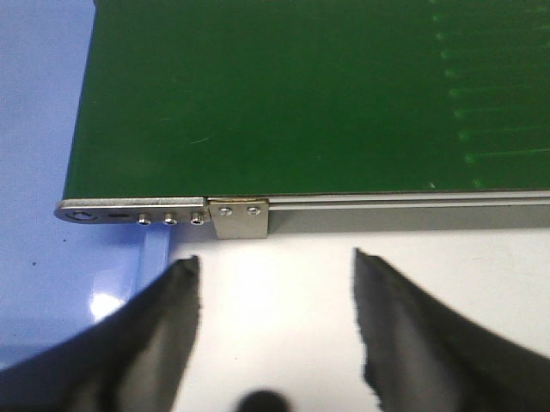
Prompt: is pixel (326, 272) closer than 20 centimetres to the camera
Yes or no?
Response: No

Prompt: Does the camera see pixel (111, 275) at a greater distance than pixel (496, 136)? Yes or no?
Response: Yes

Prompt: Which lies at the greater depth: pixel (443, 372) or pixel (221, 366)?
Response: Pixel (221, 366)

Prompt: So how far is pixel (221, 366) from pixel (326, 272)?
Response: 8.8 centimetres

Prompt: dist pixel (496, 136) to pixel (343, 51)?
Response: 9.9 centimetres

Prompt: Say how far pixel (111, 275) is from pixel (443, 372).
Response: 24.8 centimetres

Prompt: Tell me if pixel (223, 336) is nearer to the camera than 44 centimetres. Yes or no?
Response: Yes

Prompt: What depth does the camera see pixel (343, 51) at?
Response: 25.5 centimetres

